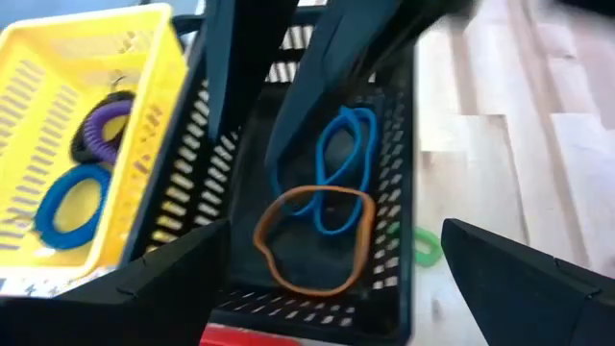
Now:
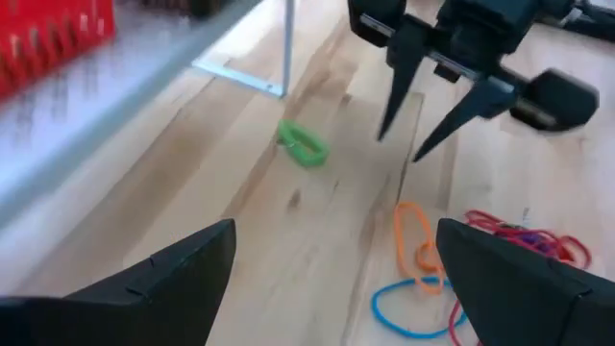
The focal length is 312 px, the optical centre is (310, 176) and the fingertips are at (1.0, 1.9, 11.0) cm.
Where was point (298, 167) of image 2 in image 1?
[422, 271]
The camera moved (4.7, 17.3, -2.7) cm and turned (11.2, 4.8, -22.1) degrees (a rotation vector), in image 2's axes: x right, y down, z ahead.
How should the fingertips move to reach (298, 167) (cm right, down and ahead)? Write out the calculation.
Match in image 1: (422, 271)
Lens distortion: small
Without the rotation = (422, 271) rotated by (-11.2, -4.8, 22.1) degrees = (344, 373)
Parallax in y = 373 - 167 = 206 px
Pixels from centre = 373 - 176 = 197 px
Depth = (focal length * move down - pixels from centre * move ahead) / parallax = (312 * 17.3 - 197 * (-2.7)) / 206 = (5397.6 - (-531.9)) / 206 = 5929.5 / 206 = 28.8 cm
Right of the camera = (x - centre x) * depth / focal length = (298 - 310) * 28.8 / 312 = -1.1 cm
Down from the camera = (y - centre y) * depth / focal length = (167 - 176) * 28.8 / 312 = -0.8 cm
Offset = (right, down, depth) - fingertips = (-1.1, -0.8, 28.8) - (1.0, 1.9, 11.0) = (-2.1, -2.7, 17.8) cm
Is that point where the fingertips would close? no
